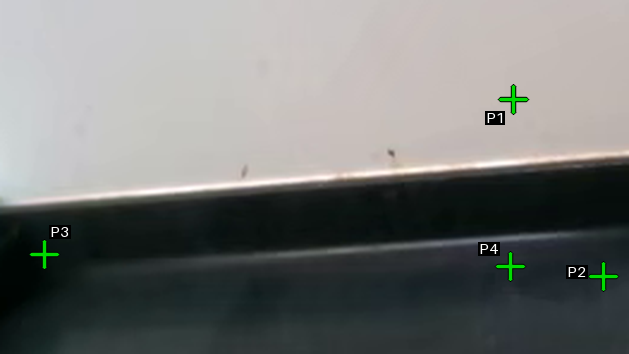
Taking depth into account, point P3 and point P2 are 385 mm apart.
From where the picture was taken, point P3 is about 592 mm away.
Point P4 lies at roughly 468 mm from the camera.
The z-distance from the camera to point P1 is 487 mm.
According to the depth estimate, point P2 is 435 mm from the camera.
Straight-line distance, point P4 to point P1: 106 mm.
